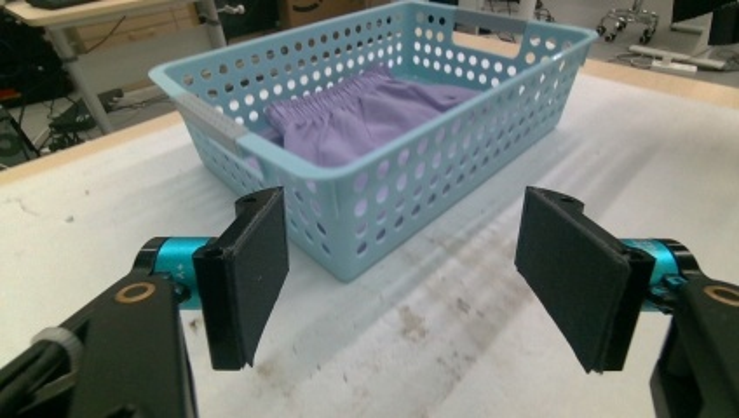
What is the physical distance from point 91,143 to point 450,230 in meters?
0.39

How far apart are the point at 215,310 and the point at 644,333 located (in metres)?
0.21

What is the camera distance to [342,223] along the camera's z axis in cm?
18.5

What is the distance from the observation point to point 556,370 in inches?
6.88

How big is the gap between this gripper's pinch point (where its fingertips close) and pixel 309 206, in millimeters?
88

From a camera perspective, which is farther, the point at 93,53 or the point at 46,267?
the point at 93,53

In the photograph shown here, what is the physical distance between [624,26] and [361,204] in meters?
3.19

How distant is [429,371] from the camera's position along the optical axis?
17.6 cm

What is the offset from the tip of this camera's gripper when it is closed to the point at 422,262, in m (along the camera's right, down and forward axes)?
(0.023, 0.026, 0.118)

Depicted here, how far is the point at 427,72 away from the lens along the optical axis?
435 millimetres

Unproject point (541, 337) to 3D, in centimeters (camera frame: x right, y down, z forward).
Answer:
(8.7, 6.5, 18.9)

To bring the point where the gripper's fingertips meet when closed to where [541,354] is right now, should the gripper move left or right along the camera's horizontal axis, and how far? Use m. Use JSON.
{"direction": "right", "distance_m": 0.073}

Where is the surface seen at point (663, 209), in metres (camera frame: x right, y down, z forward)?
(0.210, 0.001, 0.266)

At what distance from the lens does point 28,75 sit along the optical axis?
1967mm

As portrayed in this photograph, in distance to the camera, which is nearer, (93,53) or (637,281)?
(637,281)

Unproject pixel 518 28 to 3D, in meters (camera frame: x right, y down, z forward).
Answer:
(0.140, -0.167, 0.348)

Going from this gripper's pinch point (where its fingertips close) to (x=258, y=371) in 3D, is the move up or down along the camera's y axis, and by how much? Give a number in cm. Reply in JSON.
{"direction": "down", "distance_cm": 7.0}

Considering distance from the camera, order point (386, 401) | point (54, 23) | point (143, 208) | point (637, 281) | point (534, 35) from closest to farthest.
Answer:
point (637, 281)
point (386, 401)
point (143, 208)
point (534, 35)
point (54, 23)

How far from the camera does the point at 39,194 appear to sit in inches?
11.77

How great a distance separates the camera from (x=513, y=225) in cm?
25.5

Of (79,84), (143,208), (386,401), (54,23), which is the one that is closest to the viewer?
(386,401)

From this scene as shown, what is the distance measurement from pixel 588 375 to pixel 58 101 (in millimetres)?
2670

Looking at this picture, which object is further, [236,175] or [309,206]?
[236,175]

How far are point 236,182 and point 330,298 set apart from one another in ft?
0.38

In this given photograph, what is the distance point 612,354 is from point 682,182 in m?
0.30

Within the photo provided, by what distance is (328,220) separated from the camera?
0.19 m

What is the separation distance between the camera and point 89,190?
30.0 cm
